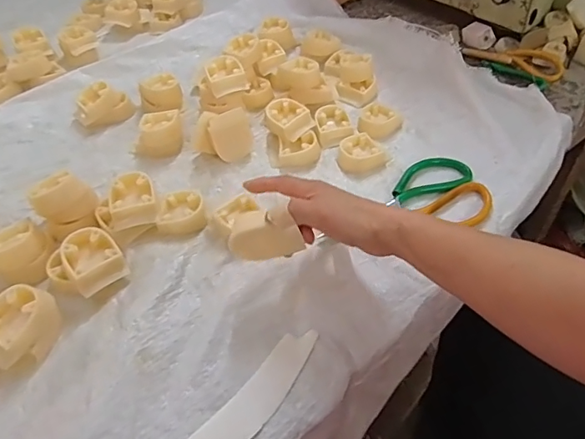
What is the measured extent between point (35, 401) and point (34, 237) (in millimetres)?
155

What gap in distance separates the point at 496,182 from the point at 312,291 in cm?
25.5

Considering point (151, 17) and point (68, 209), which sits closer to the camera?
point (68, 209)

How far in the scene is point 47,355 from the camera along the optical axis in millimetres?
461

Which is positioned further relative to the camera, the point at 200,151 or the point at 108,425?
the point at 200,151

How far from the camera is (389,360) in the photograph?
1.496ft

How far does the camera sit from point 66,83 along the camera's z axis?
707 millimetres

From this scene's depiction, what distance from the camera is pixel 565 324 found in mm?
309

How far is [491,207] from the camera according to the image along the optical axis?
516mm

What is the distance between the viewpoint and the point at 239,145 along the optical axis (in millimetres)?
590

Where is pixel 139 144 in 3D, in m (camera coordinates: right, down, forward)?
(-0.189, -0.098, 0.611)

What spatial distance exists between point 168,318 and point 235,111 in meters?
0.25

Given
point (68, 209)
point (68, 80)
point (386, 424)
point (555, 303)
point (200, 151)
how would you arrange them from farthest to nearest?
point (386, 424) → point (68, 80) → point (200, 151) → point (68, 209) → point (555, 303)

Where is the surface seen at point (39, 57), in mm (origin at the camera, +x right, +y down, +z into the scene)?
(-380, -251, 729)

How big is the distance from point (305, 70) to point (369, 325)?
0.34 meters

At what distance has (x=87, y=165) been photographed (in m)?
0.62

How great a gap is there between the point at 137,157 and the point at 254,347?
1.006 ft

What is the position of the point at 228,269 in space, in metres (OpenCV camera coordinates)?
(-0.061, 0.046, 0.494)

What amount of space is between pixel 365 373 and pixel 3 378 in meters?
0.31

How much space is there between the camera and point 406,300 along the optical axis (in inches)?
18.02

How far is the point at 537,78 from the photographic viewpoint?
0.64 metres

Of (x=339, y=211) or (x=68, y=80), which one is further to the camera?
(x=68, y=80)

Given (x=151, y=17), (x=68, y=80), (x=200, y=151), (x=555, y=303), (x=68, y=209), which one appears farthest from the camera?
(x=151, y=17)
